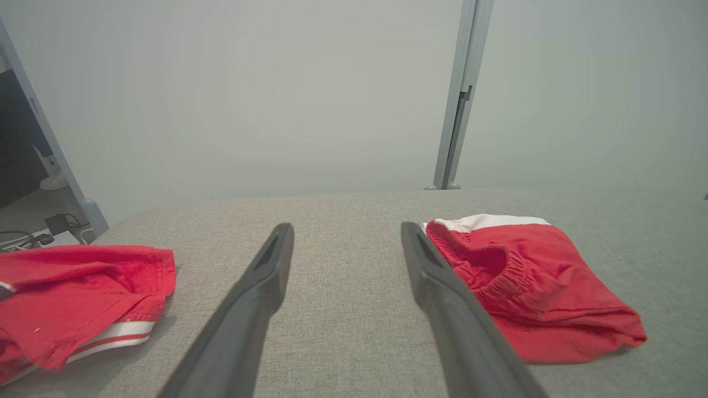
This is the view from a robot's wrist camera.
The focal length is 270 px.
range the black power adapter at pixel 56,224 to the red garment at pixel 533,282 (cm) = 146.1
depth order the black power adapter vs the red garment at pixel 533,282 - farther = black power adapter
